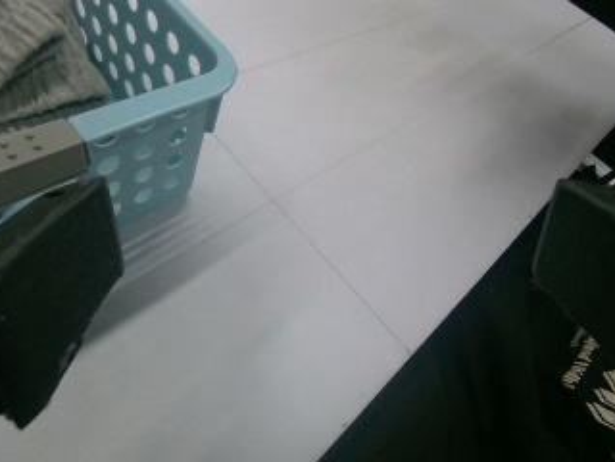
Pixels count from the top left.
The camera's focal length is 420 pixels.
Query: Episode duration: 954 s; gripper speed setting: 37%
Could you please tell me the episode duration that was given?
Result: 954 s
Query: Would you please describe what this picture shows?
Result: A light blue plastic basket holding grey ribbed fabric sits on a white surface, with dark gripper fingers at the sides and black material with pale printing at the lower right.
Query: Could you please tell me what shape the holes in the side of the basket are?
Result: Round to oval
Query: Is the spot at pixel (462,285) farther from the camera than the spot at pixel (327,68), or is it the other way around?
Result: The spot at pixel (327,68).
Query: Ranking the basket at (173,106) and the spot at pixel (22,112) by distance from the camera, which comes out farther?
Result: The spot at pixel (22,112).
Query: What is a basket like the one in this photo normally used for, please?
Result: Holding or carrying items
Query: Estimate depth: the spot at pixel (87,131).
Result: 11.8 cm.
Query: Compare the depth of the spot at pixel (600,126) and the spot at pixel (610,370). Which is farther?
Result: The spot at pixel (600,126).
